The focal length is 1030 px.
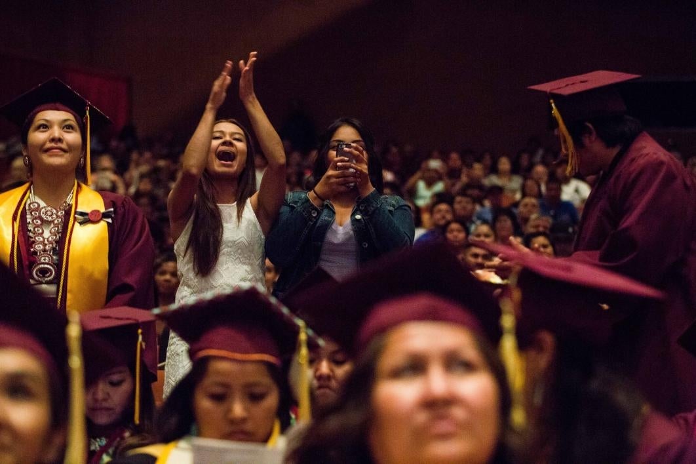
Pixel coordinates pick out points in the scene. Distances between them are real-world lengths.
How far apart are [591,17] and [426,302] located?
47.5ft

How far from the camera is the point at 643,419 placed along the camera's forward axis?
2334 millimetres

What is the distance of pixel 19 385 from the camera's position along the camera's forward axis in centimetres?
220

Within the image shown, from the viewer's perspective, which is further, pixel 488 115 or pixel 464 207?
pixel 488 115

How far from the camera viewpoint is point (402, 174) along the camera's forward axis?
13.5 meters

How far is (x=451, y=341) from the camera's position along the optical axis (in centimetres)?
213

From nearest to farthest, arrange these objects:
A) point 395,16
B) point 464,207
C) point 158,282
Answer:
point 158,282, point 464,207, point 395,16

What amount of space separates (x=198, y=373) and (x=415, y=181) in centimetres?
872

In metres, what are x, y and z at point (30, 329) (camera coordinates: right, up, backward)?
(-0.73, -0.23, -2.38)

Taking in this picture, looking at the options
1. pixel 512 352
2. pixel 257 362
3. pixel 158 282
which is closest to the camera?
pixel 512 352

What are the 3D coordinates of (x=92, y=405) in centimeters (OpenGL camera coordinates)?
(-85, -57, -341)

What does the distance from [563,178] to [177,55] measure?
304 inches

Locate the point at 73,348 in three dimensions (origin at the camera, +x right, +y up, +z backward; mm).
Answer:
(-623, -263, -2334)

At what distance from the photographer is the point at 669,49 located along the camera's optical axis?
15.7m

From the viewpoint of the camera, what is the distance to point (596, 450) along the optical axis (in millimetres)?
2234

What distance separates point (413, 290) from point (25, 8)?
15.3m

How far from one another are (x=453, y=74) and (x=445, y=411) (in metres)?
14.7

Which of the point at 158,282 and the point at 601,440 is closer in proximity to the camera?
the point at 601,440

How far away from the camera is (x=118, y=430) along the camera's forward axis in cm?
338

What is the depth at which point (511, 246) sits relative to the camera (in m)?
3.80

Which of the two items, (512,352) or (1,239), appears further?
(1,239)

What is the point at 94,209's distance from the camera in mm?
4203

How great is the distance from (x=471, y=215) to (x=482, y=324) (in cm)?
621
